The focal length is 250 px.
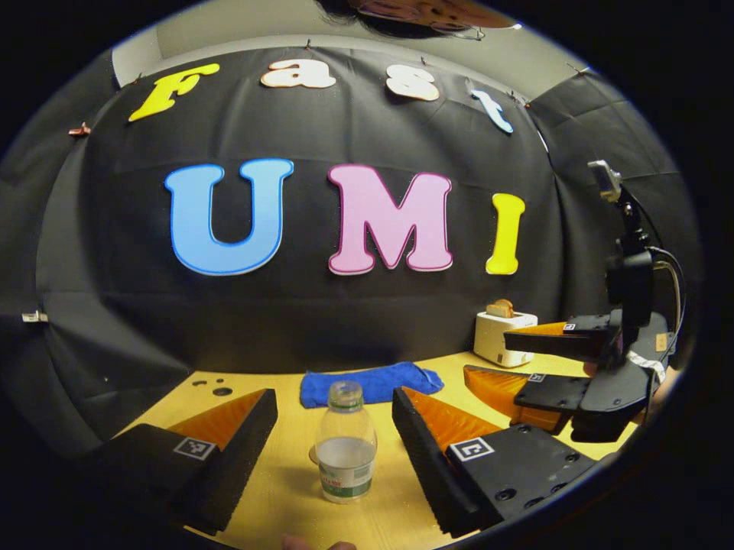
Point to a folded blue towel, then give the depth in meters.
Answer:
(368,381), 0.623 meters

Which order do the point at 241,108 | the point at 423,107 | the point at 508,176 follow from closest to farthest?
1. the point at 241,108
2. the point at 423,107
3. the point at 508,176

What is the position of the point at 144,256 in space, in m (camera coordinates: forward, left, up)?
(0.448, 0.570, 0.061)

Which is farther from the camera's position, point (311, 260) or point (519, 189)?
point (519, 189)

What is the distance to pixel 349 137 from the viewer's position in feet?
1.886

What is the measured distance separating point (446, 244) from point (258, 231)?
1.666ft

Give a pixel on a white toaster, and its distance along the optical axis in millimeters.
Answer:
(490,333), 715 millimeters

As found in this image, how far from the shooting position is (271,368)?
0.625 meters

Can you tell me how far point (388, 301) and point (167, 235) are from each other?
615 mm

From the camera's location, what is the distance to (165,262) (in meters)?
0.471

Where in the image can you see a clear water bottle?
(345,447)

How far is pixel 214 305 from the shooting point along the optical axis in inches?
21.04

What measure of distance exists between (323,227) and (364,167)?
20.9 centimetres

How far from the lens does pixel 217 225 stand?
497 millimetres

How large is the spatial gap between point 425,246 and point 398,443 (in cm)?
53.9

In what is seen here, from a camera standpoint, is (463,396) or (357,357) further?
(357,357)

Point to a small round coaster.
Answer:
(313, 456)

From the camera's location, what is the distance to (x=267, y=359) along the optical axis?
0.615 m

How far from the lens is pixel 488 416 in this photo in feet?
1.277

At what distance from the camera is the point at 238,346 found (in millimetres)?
583

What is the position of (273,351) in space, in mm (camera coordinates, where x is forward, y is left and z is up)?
(613, 251, -239)

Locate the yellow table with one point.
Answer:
(291, 489)
